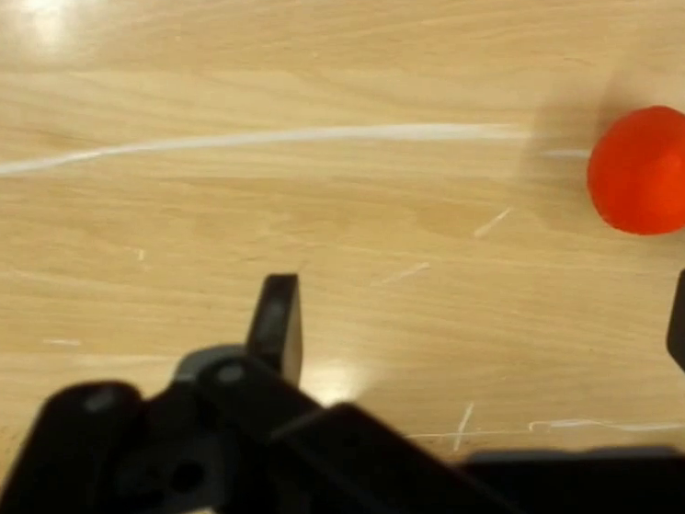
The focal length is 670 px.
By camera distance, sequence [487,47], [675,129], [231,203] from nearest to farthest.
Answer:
[675,129] < [487,47] < [231,203]

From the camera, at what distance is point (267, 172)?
286 millimetres

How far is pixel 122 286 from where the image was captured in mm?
317

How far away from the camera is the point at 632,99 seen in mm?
251

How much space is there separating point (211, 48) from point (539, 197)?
143 millimetres

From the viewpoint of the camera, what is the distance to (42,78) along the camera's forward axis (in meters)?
0.290

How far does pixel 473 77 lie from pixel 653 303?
120 mm

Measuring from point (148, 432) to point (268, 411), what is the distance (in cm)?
2.0

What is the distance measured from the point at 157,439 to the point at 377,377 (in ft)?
0.679

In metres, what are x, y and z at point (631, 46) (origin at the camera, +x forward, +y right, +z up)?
(0.245, 0.107, 0.078)

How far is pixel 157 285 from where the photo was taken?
31.4 cm

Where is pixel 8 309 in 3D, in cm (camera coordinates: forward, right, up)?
(33.2, -15.8, -2.5)

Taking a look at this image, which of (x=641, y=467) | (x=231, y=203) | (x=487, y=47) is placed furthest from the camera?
(x=231, y=203)

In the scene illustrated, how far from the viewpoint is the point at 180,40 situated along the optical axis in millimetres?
274

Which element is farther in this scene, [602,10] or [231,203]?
[231,203]

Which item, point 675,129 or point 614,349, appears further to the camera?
point 614,349

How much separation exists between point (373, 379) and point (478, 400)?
0.161 feet

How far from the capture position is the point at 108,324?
32.5cm

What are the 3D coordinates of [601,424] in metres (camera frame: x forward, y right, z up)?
(0.297, 0.118, -0.076)

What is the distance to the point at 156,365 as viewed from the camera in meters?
0.329

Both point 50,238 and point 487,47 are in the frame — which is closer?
point 487,47

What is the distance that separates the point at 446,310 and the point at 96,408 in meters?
0.205

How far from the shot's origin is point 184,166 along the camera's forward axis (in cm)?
29.2
